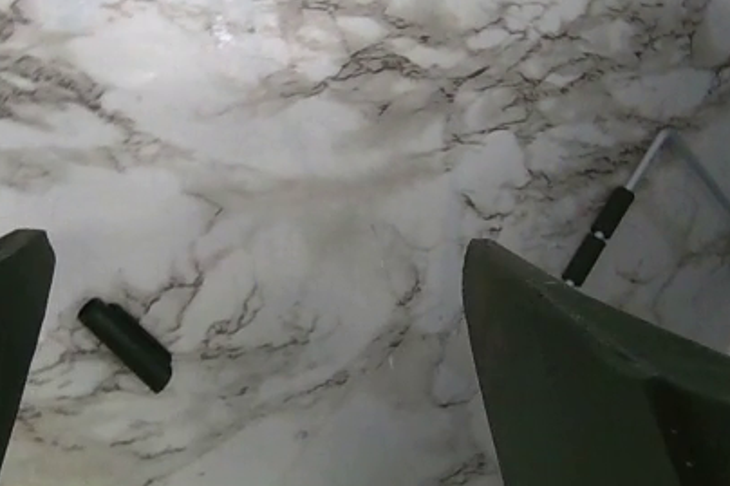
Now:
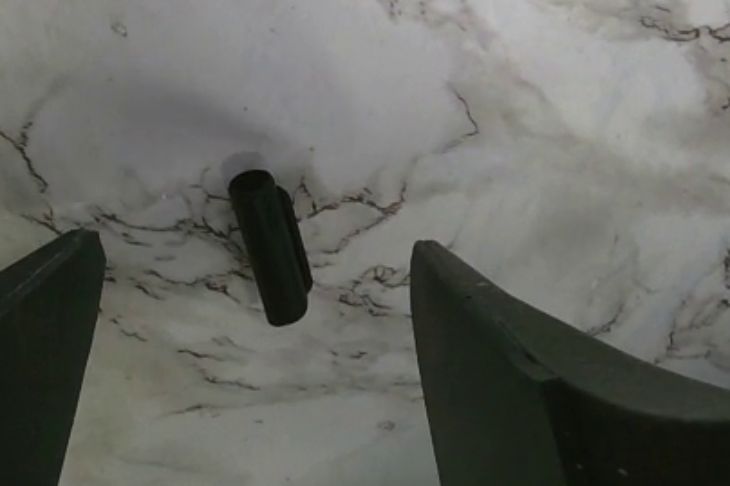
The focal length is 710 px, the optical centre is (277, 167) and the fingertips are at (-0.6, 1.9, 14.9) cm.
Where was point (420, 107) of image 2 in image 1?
[173, 212]
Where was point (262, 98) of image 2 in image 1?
[69, 255]
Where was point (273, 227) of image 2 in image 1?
[122, 331]
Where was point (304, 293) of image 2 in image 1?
[168, 365]
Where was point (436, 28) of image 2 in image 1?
[153, 164]
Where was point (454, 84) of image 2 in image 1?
[186, 189]
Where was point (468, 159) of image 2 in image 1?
[228, 227]
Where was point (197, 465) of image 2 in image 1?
out of view
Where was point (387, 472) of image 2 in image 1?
[329, 471]
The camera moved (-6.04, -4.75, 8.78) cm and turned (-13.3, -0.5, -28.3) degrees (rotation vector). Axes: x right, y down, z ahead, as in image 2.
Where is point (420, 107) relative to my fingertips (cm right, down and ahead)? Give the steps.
Match in image 1: (173, 212)
Lens distortion: small
Without the rotation = (173, 212) rotated by (13.3, 0.5, 28.3) degrees = (209, -2)
Shift in x = 209 − 420 = -211 px
Pixels from centre = 209 − 277 = -68 px
Depth = (focal length × move right − pixels from centre × move ahead) ÷ shift = (710 × (-6.04) − (-68) × 8.78) ÷ (-211) = (-4288.4 − (-597.04)) ÷ (-211) = -3691.36 ÷ (-211) = 17.5 cm
Right of the camera = (x − centre x) × depth ÷ focal length = (420 − 277) × 17.5 ÷ 710 = 3.5 cm
Down from the camera = (y − centre y) × depth ÷ focal length = (107 − 167) × 17.5 ÷ 710 = -1.5 cm
Offset = (right, down, depth) − fingertips = (3.5, -1.5, 17.5) − (-0.6, 1.9, 14.9) = (4.1, -3.4, 2.6) cm
Would closing now pinch that exact spot? no
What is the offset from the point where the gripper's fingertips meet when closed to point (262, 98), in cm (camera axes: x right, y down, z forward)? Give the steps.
Match in image 1: (69, 255)
Lens distortion: small
Without the rotation = (69, 255) rotated by (13.3, 0.5, 28.3) degrees = (96, -13)
Shift in x = 96 − 262 = -166 px
Pixels from centre = 96 − 277 = -181 px
Depth = (focal length × move right − pixels from centre × move ahead) ÷ shift = (710 × (-6.04) − (-181) × 8.78) ÷ (-166) = (-4288.4 − (-1589.18)) ÷ (-166) = -2699.22 ÷ (-166) = 16.3 cm
Right of the camera = (x − centre x) × depth ÷ focal length = (262 − 277) × 16.3 ÷ 710 = -0.3 cm
Down from the camera = (y − centre y) × depth ÷ focal length = (98 − 167) × 16.3 ÷ 710 = -1.6 cm
Offset = (right, down, depth) − fingertips = (-0.3, -1.6, 16.3) − (-0.6, 1.9, 14.9) = (0.3, -3.5, 1.4) cm
Would closing now pinch that exact spot? no
